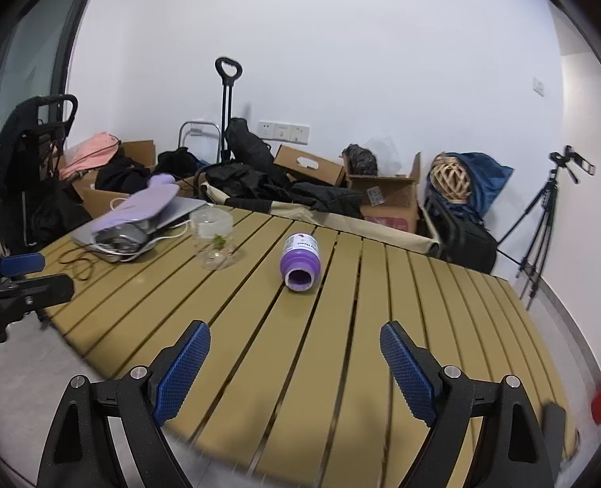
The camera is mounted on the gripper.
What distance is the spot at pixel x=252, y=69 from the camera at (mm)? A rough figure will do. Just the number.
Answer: 953
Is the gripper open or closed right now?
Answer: The gripper is open.
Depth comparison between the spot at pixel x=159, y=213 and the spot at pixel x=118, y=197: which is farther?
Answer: spot at pixel x=118, y=197
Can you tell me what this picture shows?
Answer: A gripper with blue pads reaches toward a yellowish slatted table holding a purple bottle, a clear container and some electronics, with cardboard boxes, bags and a black tripod near a white wall behind it.
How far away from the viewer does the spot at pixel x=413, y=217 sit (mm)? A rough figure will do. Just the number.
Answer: 684
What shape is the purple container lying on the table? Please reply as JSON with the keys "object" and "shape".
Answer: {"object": "purple container", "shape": "cylindrical"}
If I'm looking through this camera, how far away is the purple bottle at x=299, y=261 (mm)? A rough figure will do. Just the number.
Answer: 344
